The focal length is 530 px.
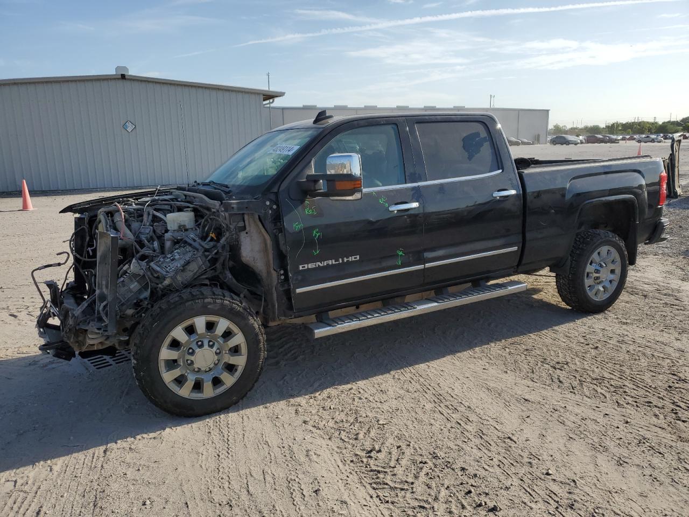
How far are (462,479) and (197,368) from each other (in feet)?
6.19

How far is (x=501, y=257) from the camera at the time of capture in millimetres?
5020

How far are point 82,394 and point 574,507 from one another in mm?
3465

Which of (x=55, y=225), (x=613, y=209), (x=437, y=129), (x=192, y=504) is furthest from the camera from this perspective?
(x=55, y=225)

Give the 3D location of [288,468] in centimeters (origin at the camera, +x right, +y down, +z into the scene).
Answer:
(-32, 123, 311)

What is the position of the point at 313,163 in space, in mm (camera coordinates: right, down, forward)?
(-246, -739, 4172)

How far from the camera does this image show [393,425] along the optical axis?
355cm

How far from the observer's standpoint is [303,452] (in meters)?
3.27

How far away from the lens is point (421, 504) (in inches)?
109

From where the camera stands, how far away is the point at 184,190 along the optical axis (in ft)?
15.4

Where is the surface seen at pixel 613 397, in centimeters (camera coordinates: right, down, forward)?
(194, 100, 385)

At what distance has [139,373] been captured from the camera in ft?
11.5

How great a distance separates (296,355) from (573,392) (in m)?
2.26

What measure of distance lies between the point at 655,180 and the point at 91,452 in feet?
19.6

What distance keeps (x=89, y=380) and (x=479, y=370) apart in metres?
3.18

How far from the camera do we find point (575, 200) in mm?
5320

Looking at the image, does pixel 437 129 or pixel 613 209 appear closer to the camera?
pixel 437 129

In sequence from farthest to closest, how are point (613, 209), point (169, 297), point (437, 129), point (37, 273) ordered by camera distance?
point (37, 273), point (613, 209), point (437, 129), point (169, 297)

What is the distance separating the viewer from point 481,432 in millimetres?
3422

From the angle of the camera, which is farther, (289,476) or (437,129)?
(437,129)

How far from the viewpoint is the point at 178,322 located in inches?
141

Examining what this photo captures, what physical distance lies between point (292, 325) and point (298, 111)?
1352 inches

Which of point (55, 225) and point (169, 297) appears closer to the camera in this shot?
point (169, 297)
